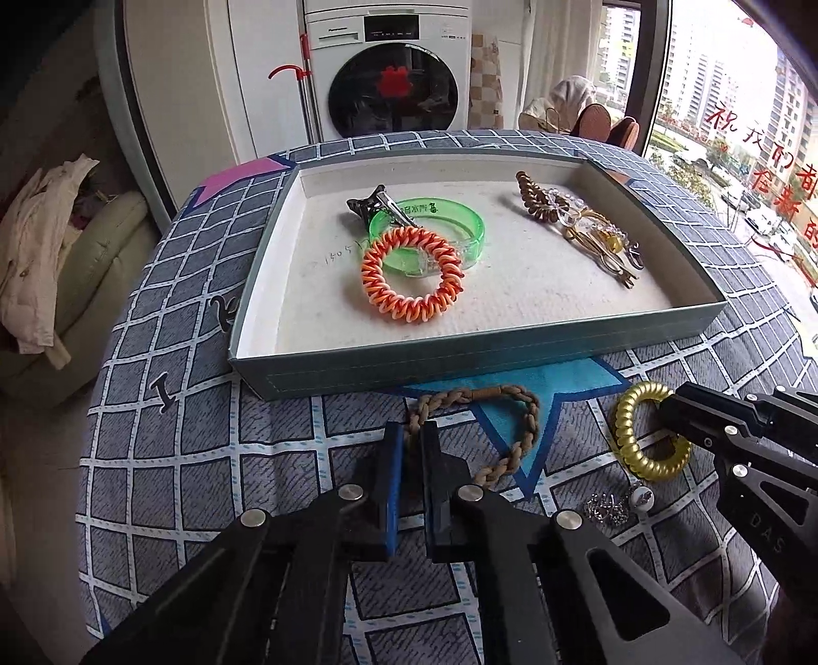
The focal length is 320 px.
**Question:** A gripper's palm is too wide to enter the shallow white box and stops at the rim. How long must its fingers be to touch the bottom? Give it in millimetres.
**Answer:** 31

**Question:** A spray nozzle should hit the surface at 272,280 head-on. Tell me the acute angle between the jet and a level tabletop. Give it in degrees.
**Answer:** 6

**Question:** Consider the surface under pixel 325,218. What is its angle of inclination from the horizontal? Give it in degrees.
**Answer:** 2

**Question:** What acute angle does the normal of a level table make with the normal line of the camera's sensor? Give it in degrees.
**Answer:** 39

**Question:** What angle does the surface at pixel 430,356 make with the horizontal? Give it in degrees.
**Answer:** 89

